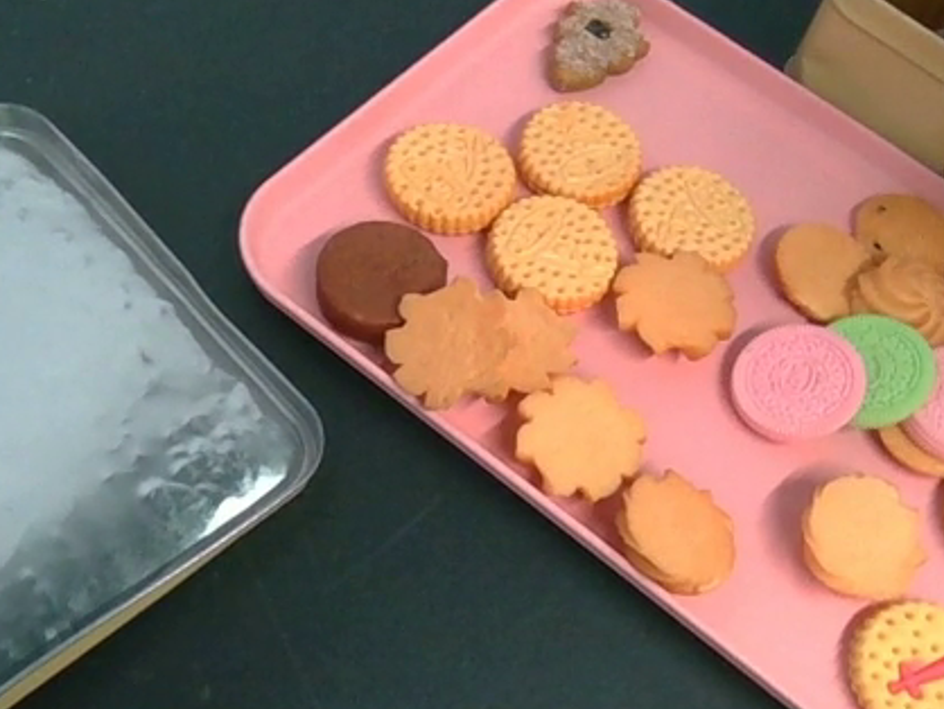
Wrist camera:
Which way across the photo must the tin at (902, 77) be dragged so that it reaches the pink tray at (732, 102)? Answer right or left.
=> left
Is the cookie narrow enough for a parallel gripper with a 10 cm stroke?
=> Yes.
In camera terms, the target is the cookie at (579, 249): what left/right, up/down and forward/back move should the pink tray at (732, 102) make to get there? I need it in centimeters.
=> 6.9 to the left, 7.3 down, 5.2 back
quick one: in the image, would the tin at (902, 77) go down or up to get to the cookie?
=> down
